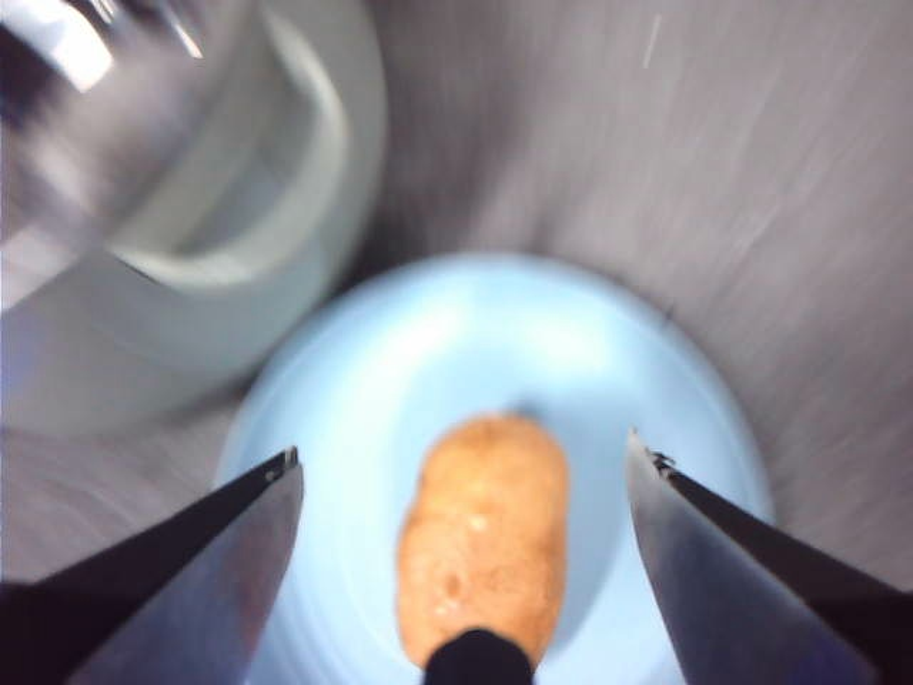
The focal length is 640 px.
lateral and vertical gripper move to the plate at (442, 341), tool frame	left 1.0 cm, down 2.5 cm
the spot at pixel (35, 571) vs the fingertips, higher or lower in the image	lower
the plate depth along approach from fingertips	13.4 cm
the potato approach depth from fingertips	4.7 cm
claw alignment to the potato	right 0.5 cm, down 5.8 cm
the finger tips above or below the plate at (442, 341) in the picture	below
